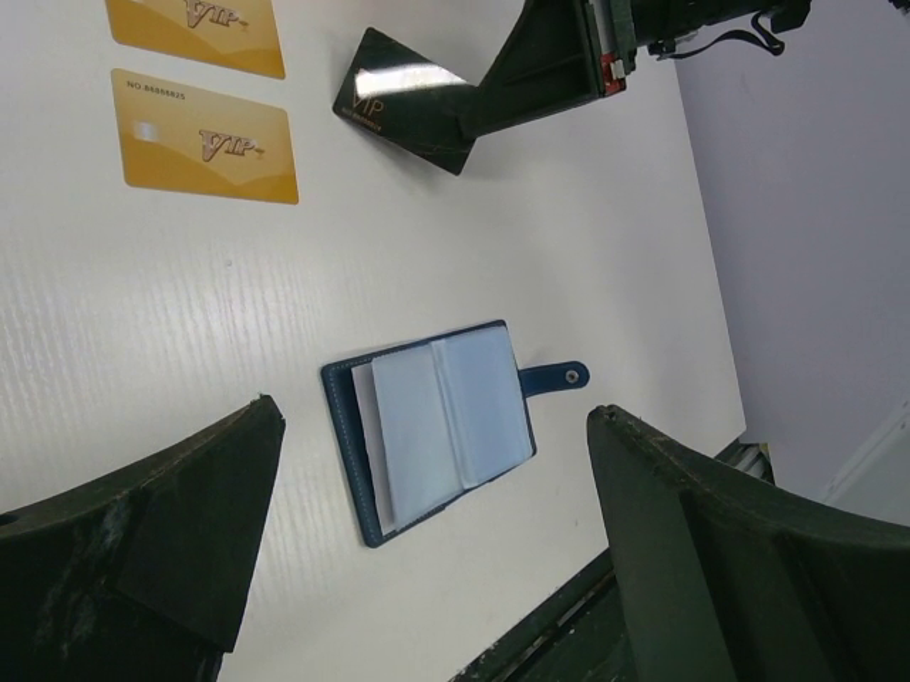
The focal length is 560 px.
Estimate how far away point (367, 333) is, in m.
0.322
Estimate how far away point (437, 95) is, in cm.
34.1
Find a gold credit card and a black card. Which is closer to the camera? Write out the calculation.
Gold credit card: pixel (194, 141), depth ≈ 26.4 cm
Black card: pixel (403, 98), depth ≈ 33.4 cm
Depths: 26.4 < 33.4
Closer: gold credit card
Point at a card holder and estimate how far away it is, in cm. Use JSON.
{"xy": [570, 375], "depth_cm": 41.3}
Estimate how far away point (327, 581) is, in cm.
28.3
